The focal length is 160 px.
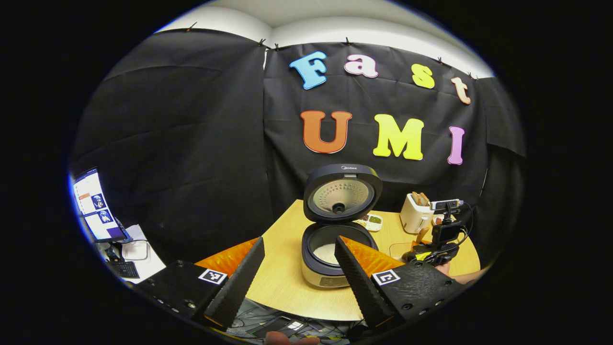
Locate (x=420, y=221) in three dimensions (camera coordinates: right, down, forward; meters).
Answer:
(0.490, 0.234, 0.491)

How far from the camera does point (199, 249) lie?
2.082 ft

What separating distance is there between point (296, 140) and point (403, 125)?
67.3 centimetres

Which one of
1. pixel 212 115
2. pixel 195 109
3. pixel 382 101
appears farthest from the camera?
pixel 382 101

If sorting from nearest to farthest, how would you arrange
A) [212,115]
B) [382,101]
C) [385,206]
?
[212,115], [382,101], [385,206]

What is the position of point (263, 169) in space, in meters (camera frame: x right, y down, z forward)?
(-0.281, -0.025, 0.976)

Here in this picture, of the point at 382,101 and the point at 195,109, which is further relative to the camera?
the point at 382,101

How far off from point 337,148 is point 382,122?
1.088 feet

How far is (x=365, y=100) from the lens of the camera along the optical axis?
766 mm

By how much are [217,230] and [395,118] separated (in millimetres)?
1313

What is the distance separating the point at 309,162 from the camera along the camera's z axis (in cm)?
93.7

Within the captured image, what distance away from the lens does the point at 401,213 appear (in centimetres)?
67.2

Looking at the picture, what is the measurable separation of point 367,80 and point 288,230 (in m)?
1.027

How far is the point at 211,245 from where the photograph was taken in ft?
2.332

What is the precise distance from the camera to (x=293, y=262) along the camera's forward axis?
0.429 m

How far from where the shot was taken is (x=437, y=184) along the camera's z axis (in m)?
0.704

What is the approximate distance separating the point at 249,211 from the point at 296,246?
53.5 cm

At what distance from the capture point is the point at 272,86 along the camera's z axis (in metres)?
0.835

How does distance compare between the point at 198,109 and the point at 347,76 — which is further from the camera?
the point at 347,76

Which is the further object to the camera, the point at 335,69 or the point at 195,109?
the point at 335,69

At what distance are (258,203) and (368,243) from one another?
2.557 feet

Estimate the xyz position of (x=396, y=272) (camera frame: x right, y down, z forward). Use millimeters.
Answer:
(55, 69, 61)

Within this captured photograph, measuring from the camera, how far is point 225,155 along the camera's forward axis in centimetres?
74.3
